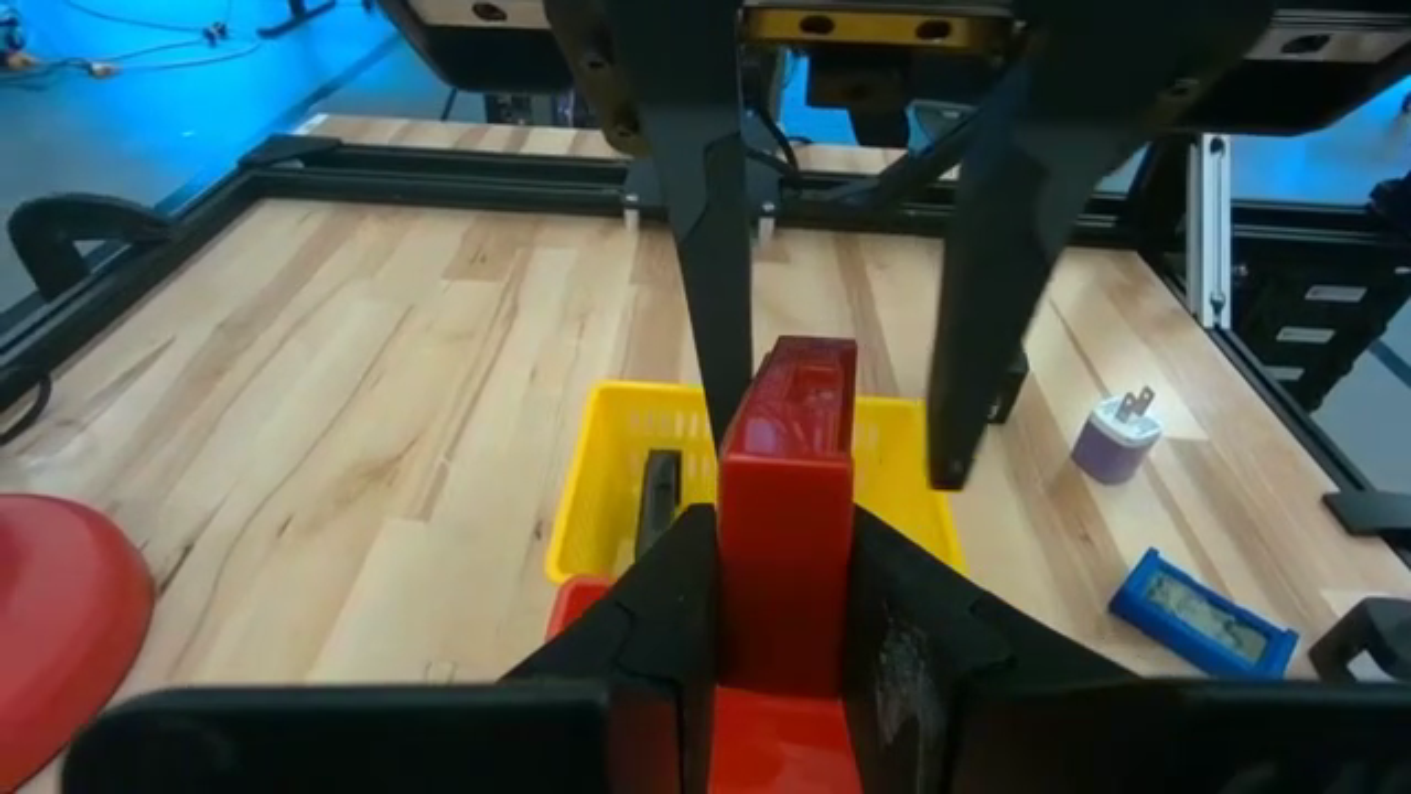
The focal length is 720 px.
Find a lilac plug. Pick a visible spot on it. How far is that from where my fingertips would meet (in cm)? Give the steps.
Where the fingertips would meet: pixel (776, 528), depth ≈ 11.0 cm
Lilac plug: pixel (1118, 433), depth ≈ 36.3 cm
Ahead = object depth - fingertip depth = 36.3 - 11.0 = 25.3 cm
Right of the fingertips ≈ 19.9 cm
Down from the fingertips ≈ -0.4 cm
Distance = √(ahead² + right² + down²) = √(25.3² + 19.9² + (-0.4)²) = 32.2 cm
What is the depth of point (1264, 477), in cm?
38.7
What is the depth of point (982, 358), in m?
0.109
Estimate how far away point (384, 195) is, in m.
0.580
